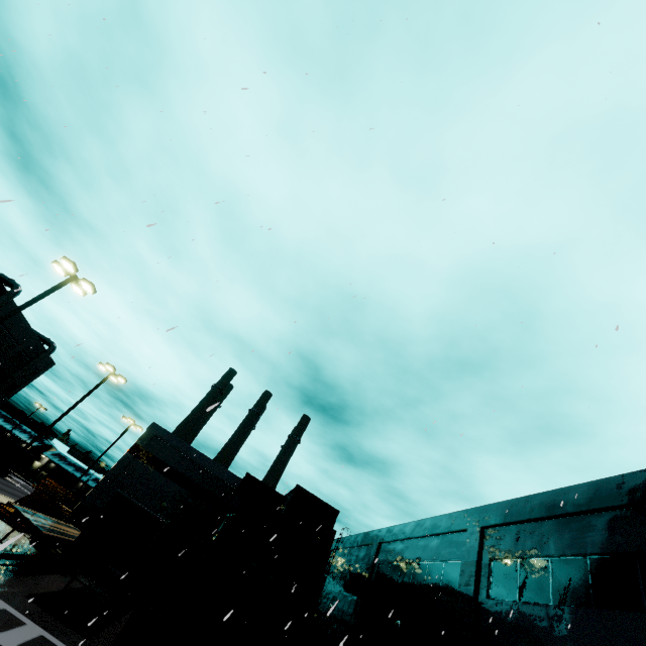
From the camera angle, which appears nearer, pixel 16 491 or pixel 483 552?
pixel 483 552

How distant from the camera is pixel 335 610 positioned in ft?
79.8

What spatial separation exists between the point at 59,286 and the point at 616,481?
24586 millimetres

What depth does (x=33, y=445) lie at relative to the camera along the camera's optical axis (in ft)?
249

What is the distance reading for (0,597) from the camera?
1034 centimetres

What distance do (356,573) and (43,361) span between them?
184 feet

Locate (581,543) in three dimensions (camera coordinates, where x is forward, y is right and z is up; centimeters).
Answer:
(1091, 875, -745)

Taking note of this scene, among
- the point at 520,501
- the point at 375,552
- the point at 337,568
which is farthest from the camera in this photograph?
the point at 337,568

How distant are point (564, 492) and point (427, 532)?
9265 mm

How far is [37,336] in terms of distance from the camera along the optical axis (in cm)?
5009

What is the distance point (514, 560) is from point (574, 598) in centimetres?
286

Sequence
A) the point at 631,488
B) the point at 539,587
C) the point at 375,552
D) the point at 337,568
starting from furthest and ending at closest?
the point at 337,568 → the point at 375,552 → the point at 539,587 → the point at 631,488

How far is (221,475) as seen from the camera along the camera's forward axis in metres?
32.7

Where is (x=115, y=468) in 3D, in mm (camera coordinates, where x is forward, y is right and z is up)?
(30344, -19486, -13702)

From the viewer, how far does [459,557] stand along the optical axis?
15695 millimetres

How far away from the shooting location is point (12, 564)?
13.7 metres

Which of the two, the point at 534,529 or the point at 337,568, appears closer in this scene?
the point at 534,529

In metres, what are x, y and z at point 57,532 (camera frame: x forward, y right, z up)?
(15.27, -12.58, -9.90)

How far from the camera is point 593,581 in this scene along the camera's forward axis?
1011 centimetres

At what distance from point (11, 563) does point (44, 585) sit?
1.69m

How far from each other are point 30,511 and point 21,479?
7301 centimetres

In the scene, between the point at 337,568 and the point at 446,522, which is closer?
the point at 446,522

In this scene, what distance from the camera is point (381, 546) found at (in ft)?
76.7
